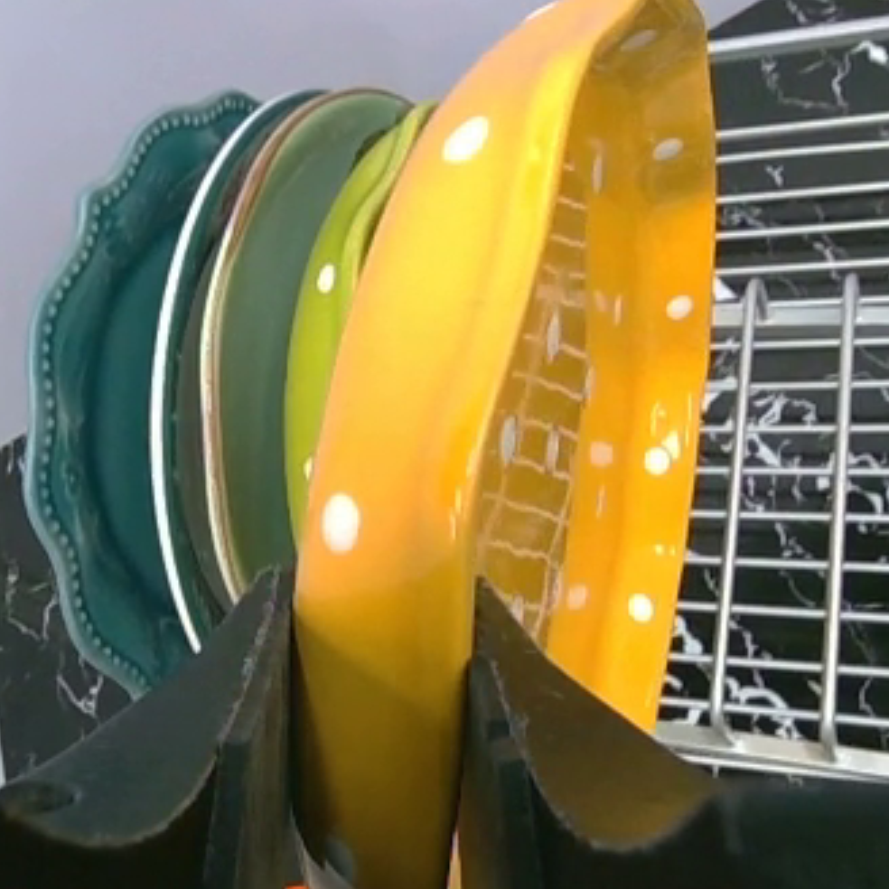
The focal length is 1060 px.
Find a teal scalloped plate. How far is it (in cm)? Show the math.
Location: (90, 348)
Opposite edges: (91, 660), (155, 119)
Apparent size = √((155 − 91)² + (660 − 119)²) = 545 px
True size ≈ 14.9 cm
Distance = focal length × true size ÷ apparent size = 1060 × 14.9 ÷ 545 = 29.0 cm
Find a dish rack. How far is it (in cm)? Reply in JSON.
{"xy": [874, 516], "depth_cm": 51.8}
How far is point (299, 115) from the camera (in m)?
0.278
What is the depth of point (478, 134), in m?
0.134
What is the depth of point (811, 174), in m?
0.623
